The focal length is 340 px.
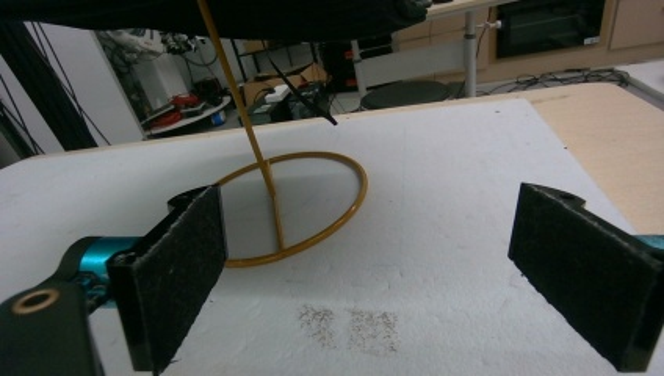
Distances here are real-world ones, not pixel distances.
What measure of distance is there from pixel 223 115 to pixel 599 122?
2997mm

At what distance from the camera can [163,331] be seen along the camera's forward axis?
66 mm

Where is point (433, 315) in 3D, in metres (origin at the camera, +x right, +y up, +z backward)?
(0.049, -0.062, -0.165)

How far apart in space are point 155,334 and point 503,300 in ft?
0.513

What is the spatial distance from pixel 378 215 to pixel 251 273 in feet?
0.313

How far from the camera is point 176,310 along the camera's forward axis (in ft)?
0.229

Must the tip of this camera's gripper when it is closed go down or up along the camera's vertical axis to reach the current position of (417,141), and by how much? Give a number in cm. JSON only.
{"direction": "up", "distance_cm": 5.1}

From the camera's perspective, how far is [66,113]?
1.264 metres

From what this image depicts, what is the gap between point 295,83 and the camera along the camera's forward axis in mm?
2534

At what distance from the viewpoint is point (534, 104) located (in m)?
0.382

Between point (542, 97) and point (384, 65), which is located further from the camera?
point (384, 65)

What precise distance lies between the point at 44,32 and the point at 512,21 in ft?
8.749

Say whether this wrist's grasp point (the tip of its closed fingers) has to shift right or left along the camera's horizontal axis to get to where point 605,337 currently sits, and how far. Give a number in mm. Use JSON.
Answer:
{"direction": "right", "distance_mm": 47}

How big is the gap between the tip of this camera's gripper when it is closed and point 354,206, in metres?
0.139

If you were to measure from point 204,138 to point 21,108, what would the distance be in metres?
1.421

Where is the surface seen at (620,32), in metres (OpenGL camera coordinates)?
(1.771, 0.951, -2.072)

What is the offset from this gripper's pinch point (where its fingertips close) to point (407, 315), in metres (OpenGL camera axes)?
(0.029, -0.057, -0.056)

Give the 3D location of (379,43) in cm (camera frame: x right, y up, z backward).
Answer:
(36.5, 109.7, -258.1)

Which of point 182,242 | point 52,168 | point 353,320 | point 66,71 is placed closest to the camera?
point 182,242

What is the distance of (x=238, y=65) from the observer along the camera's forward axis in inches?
121.92

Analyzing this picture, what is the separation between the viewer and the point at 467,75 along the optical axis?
170.7 cm

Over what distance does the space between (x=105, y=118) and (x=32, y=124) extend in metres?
0.631

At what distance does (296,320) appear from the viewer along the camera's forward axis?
0.180 metres

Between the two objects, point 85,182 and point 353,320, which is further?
point 85,182

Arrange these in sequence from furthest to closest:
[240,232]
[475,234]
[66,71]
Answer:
[66,71], [240,232], [475,234]

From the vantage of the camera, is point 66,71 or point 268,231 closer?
point 268,231

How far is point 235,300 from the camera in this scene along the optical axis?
202 mm
